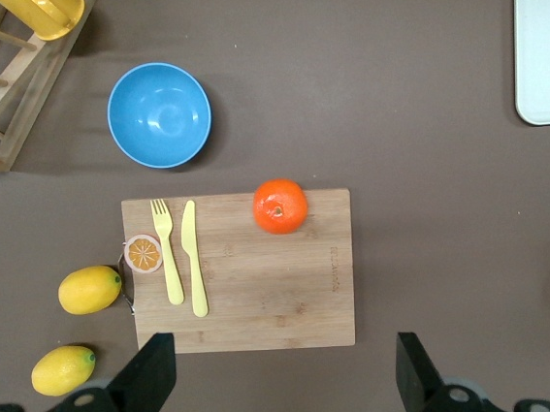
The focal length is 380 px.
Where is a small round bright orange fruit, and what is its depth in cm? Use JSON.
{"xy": [280, 204], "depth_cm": 48.4}
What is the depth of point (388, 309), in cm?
57.0
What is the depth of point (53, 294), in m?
0.569
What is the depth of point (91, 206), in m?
0.554
